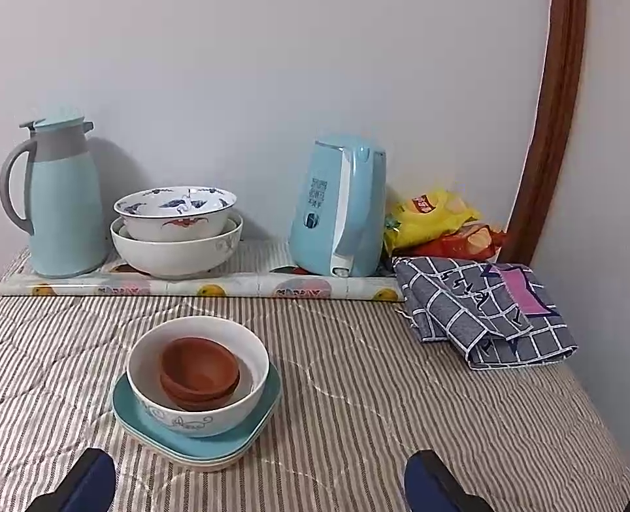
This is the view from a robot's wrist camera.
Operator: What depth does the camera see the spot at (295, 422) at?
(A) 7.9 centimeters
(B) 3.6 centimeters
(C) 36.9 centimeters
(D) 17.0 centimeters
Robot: (C)
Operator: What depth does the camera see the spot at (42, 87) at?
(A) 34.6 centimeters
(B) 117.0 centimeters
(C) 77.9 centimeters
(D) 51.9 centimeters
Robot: (D)
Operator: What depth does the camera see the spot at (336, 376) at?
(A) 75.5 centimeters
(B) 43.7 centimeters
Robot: (B)
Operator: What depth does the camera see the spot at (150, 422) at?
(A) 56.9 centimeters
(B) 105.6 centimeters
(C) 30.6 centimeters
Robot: (C)
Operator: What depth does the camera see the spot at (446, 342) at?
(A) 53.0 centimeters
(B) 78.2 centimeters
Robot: (A)
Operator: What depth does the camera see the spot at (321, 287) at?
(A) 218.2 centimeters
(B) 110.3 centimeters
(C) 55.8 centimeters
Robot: (C)
